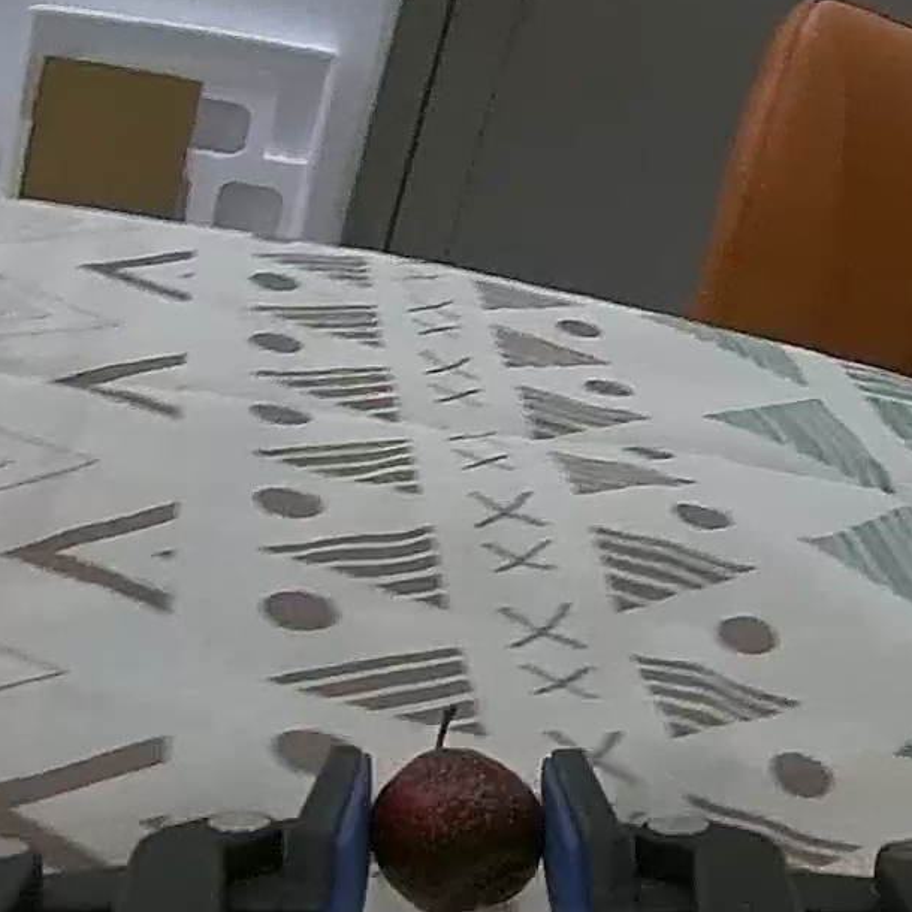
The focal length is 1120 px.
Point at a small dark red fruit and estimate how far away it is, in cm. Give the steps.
Location: (453, 820)
Edge pixels: (399, 889), (515, 774)
Span in pixels = √((515 − 399)² + (889 − 774)²) = 163 px
Real span ≈ 1.9 cm
Depth = focal length × real span ÷ span in pixels = 1120 × 1.9 ÷ 163 = 13.1 cm
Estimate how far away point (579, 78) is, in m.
1.504
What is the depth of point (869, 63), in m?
0.655
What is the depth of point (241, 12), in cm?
141.0
